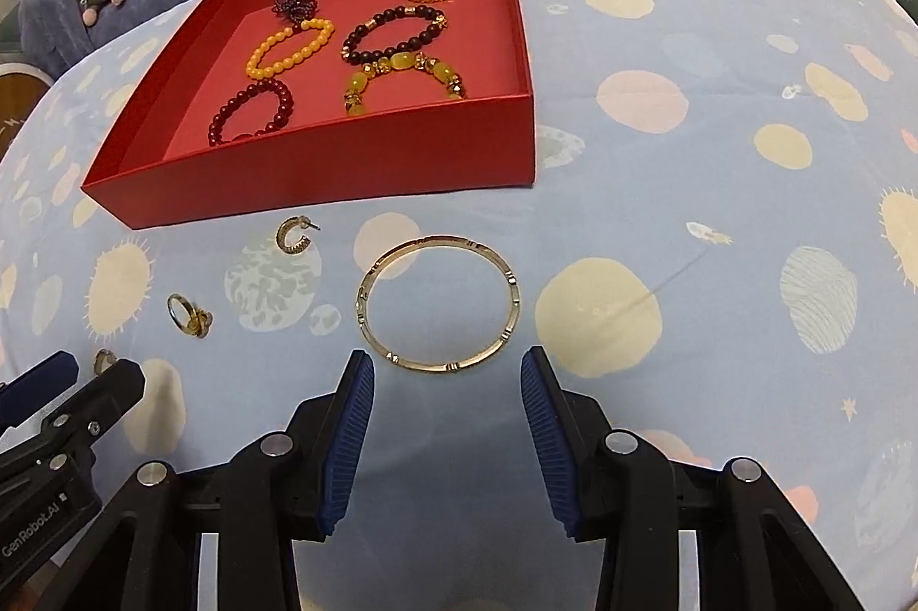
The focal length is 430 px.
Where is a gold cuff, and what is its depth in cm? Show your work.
Pixel: (407, 248)
Edge pixels: (356, 304), (520, 304)
Apparent size = 520 − 356 = 164 px
True size ≈ 6.3 cm
Depth = focal length × true size / apparent size = 430 × 6.3 / 164 = 16.5 cm
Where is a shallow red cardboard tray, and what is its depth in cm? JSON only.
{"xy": [155, 169], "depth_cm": 16.5}
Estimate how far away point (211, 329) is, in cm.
17.4
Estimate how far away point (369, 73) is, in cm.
22.8
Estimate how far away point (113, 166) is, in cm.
19.8
